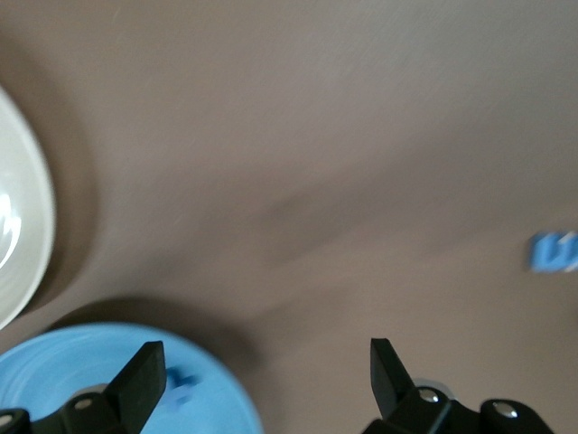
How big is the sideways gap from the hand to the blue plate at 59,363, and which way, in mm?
left: 144 mm

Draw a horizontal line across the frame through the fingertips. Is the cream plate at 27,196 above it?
yes

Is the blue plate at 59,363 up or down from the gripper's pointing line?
down

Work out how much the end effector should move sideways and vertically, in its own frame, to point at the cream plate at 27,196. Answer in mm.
left: 148 mm, then up: 67 mm

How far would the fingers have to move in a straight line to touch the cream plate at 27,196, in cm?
17.1 cm

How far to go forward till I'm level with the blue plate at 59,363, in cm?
6.5 cm

